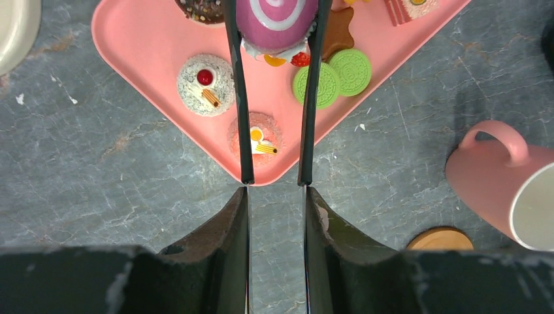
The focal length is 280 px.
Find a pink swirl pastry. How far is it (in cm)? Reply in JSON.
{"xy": [274, 21], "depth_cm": 12.9}
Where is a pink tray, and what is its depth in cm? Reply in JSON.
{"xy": [147, 38], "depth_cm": 25.4}
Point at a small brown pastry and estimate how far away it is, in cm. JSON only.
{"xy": [339, 40], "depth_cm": 25.4}
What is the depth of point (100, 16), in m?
0.24
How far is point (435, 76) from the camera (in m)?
0.28
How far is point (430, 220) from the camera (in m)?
0.33
